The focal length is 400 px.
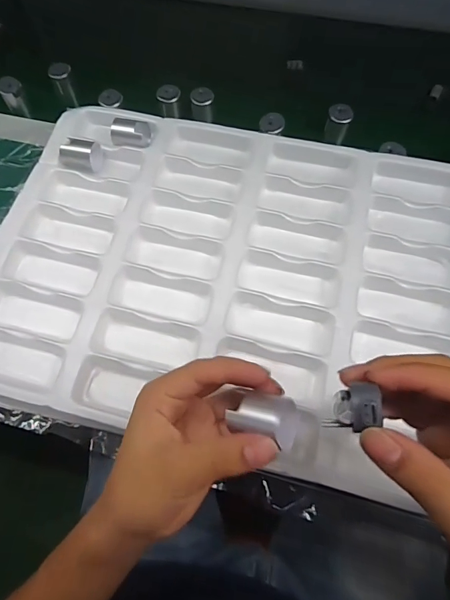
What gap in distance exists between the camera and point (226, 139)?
1.429 feet

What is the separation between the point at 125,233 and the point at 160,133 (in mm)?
126

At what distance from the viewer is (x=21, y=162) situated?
0.470m

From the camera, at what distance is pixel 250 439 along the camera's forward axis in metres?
0.237

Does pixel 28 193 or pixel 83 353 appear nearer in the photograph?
pixel 83 353

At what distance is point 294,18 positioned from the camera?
37.63 inches

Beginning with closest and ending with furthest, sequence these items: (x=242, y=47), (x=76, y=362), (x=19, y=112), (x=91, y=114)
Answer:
(x=76, y=362)
(x=91, y=114)
(x=19, y=112)
(x=242, y=47)

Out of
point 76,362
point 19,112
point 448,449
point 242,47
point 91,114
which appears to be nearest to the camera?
point 448,449

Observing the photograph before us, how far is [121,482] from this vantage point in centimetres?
26.1

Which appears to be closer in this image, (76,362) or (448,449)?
(448,449)

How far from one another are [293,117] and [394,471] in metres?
1.025

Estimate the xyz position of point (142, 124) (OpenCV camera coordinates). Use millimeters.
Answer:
(-89, -189, 419)

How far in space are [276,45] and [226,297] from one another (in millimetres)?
914

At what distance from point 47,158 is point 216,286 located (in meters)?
0.239

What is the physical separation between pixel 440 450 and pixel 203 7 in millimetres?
1117

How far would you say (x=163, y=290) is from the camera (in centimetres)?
38.2

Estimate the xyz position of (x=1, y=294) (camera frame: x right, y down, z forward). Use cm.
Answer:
(-21.3, -0.6, 37.4)

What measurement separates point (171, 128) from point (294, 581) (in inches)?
20.02

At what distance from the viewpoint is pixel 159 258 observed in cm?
39.1

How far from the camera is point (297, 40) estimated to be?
98.2 cm

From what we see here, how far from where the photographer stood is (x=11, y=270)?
0.381 metres

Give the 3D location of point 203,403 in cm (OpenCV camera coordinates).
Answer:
(-1.6, 7.4, 29.6)

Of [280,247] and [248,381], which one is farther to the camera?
[280,247]
